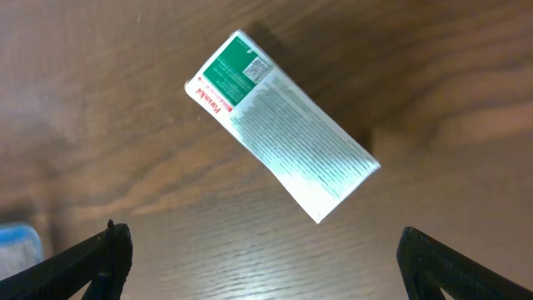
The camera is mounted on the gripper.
Operator question: how far should I jog the arm left/right and up/down to center on the green-and-white box at column 319, row 162 in cm?
3.1cm to the right and 0.1cm up in the tool frame.

Advance the TCP 3.9cm along its approach direction: would it remain short of the green-and-white box at column 319, row 162?
yes

